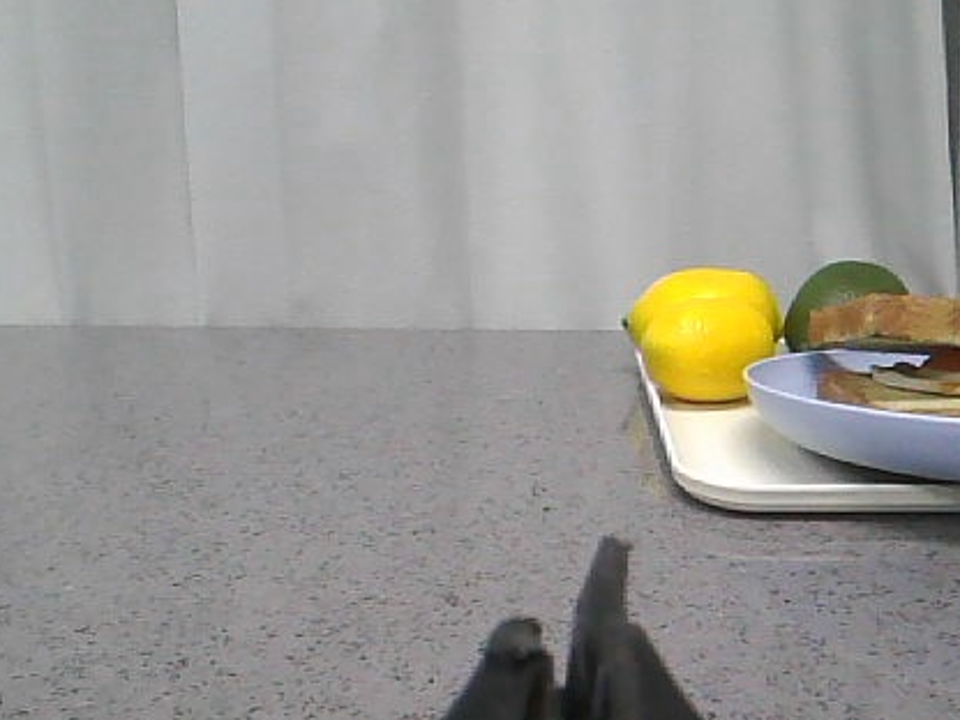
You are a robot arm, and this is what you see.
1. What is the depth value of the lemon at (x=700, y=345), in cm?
57.9 cm
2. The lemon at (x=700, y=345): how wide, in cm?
7.1 cm
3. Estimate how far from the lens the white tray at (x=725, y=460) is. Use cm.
51.8 cm
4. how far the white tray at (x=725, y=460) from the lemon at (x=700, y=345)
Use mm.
85 mm
